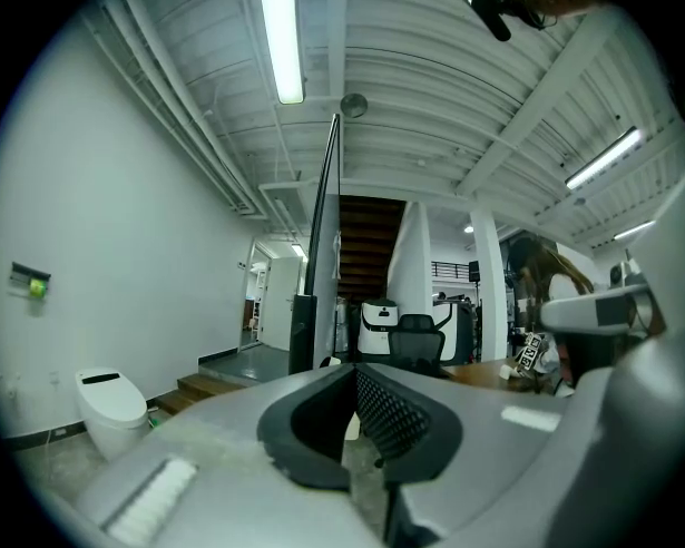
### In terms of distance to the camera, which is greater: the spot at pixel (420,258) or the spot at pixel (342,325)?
spot at pixel (342,325)

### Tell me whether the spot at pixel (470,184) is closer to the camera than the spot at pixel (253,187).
Yes

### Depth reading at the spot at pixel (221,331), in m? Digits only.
2.20

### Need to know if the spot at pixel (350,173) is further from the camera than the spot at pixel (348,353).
No

